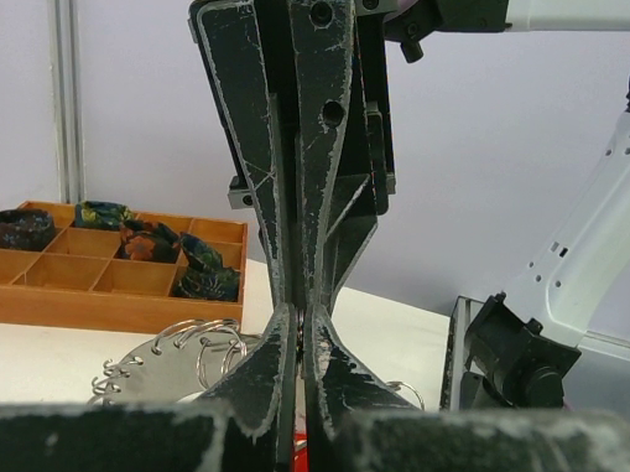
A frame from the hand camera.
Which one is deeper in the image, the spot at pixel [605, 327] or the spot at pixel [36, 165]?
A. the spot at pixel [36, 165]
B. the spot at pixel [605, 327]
A. the spot at pixel [36, 165]
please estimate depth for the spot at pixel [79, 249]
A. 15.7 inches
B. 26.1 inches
B. 26.1 inches
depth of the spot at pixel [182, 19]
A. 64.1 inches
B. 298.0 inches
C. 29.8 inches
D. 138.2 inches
C. 29.8 inches
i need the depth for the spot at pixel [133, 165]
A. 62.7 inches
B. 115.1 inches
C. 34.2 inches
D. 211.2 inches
C. 34.2 inches
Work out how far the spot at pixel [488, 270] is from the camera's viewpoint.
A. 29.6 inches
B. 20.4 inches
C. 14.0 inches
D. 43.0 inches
A. 29.6 inches
